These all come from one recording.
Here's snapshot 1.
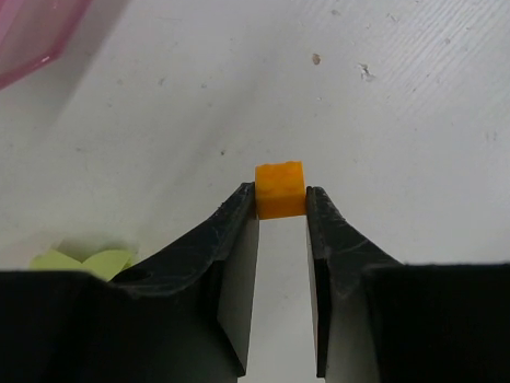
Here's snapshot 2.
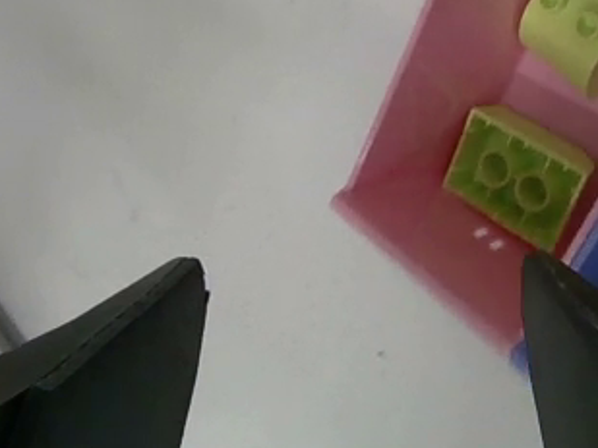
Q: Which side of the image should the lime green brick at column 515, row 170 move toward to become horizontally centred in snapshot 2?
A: left
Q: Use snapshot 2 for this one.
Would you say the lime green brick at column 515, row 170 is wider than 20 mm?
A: yes
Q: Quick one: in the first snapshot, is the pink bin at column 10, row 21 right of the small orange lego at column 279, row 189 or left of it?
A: left
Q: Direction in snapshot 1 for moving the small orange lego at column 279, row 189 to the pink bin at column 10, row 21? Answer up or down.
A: up
